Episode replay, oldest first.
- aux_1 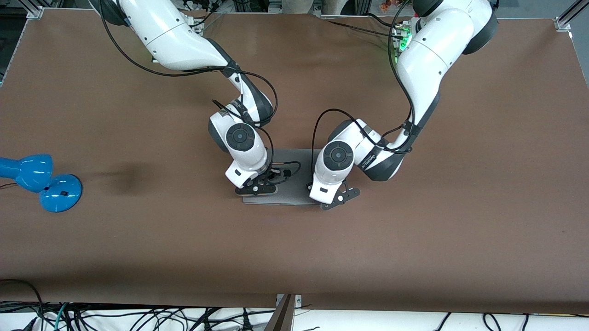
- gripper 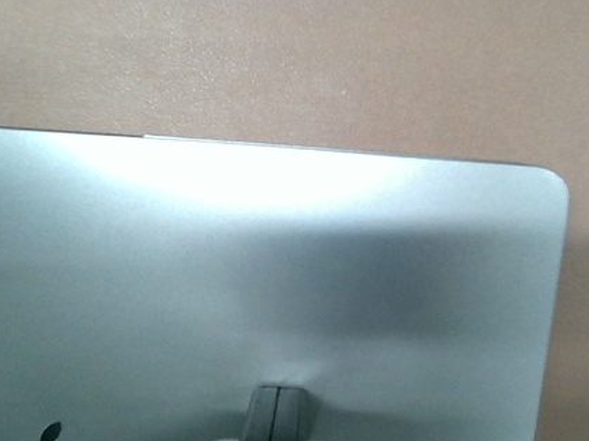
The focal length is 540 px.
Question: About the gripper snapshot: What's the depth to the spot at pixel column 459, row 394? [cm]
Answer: 16.6

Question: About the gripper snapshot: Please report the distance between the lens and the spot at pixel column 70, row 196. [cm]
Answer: 17.4

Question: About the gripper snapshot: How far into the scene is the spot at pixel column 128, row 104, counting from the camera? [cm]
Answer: 17.8

